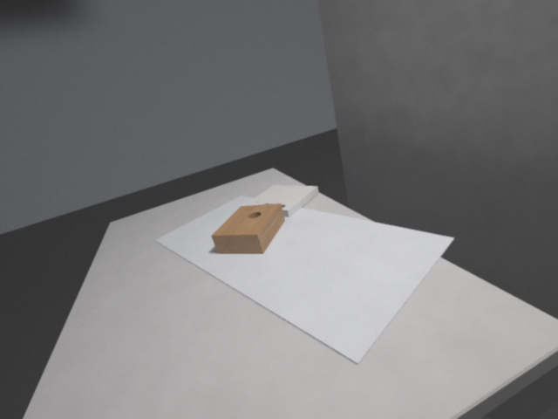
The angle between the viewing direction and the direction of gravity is 67°.
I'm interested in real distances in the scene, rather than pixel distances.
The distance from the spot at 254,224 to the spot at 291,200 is 16.6cm.
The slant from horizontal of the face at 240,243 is 90°.
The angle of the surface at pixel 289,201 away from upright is 89°.
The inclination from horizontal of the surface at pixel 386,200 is 90°.
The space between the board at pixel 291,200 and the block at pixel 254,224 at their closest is 1.5cm.
